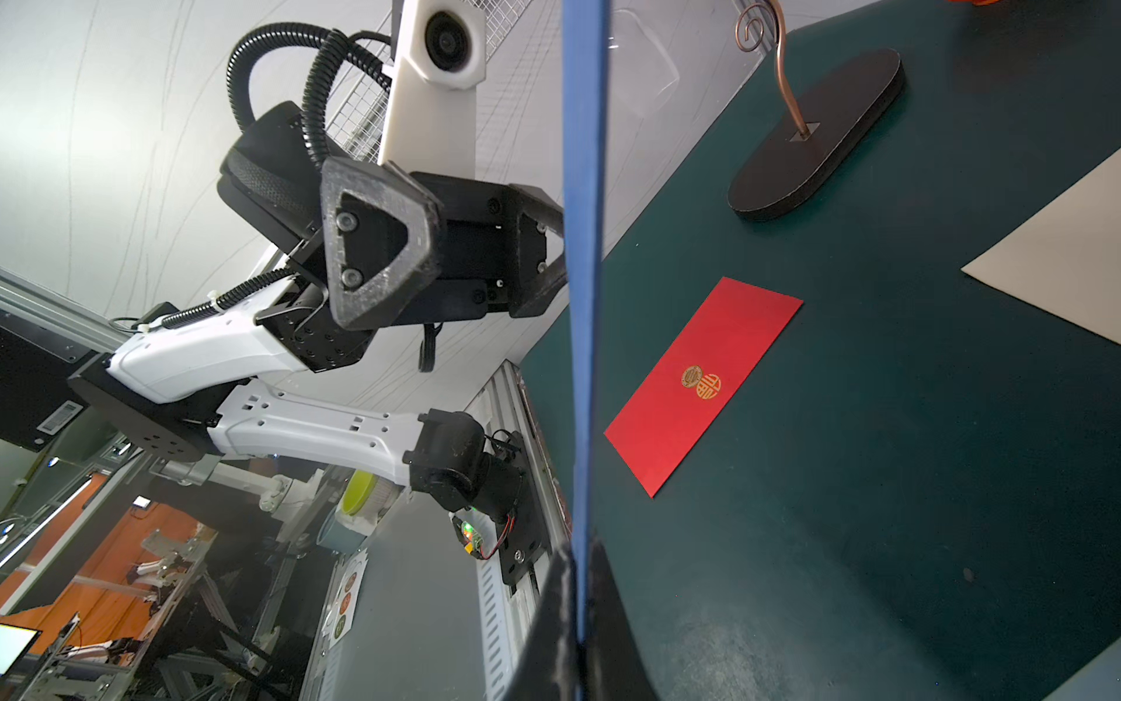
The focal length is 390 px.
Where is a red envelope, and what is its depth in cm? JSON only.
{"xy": [721, 344], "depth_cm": 37.5}
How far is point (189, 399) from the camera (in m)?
0.330
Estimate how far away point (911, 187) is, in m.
0.316
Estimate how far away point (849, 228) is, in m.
0.340
